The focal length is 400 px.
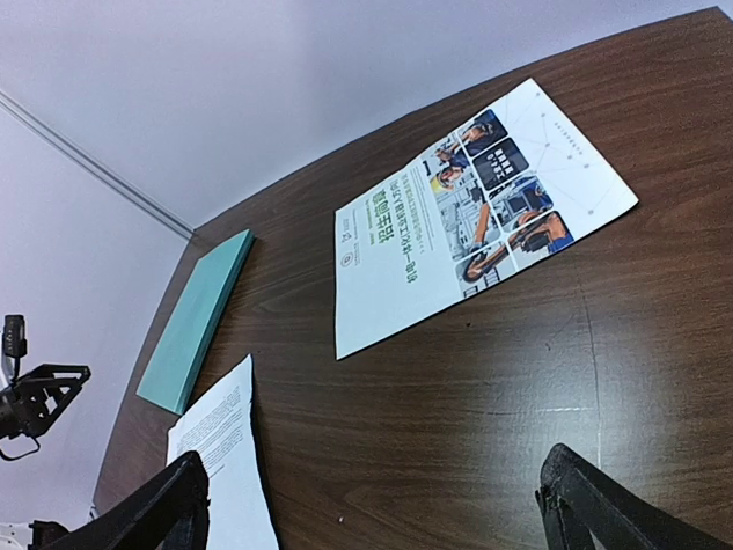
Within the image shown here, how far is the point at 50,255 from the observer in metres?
0.68

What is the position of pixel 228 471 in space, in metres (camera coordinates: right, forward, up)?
(-0.149, 0.374, -0.212)

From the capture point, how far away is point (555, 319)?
241 millimetres

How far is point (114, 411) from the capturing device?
71.9cm

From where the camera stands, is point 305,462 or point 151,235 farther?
point 151,235

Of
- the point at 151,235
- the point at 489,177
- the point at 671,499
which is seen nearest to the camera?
the point at 671,499

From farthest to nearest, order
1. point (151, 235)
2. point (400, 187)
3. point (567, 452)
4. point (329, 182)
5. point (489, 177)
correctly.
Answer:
point (151, 235)
point (329, 182)
point (400, 187)
point (489, 177)
point (567, 452)

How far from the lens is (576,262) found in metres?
0.25

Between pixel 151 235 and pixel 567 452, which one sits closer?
pixel 567 452

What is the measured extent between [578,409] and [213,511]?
14.79 inches

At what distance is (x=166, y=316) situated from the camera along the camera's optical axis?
77.4 cm

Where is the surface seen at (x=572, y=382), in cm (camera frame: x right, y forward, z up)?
(12.5, 21.2, -6.6)

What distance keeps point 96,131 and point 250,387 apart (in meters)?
0.68

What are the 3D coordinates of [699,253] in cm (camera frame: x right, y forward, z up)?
(21.0, 18.7, 1.4)

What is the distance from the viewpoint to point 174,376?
0.54 meters

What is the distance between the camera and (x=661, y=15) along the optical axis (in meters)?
0.29

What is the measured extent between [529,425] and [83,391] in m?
0.87

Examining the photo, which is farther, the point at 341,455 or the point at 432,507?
the point at 341,455

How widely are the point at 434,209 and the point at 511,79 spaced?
0.651 feet

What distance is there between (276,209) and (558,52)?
0.48 m

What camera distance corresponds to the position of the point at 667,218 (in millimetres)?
213

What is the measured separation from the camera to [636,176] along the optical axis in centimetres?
24.4
